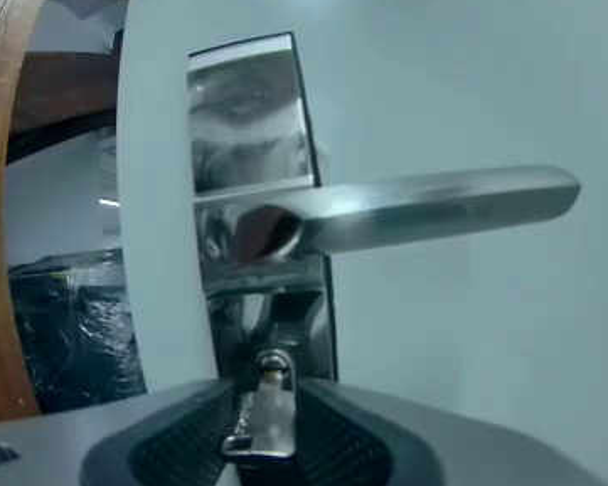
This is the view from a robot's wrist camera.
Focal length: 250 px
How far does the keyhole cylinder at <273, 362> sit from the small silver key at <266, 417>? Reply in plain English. Roughly 0.028 m.
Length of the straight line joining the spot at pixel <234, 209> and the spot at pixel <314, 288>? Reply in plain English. About 0.053 m apart.
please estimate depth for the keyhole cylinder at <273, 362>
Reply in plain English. 0.119 m.
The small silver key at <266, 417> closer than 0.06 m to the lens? no
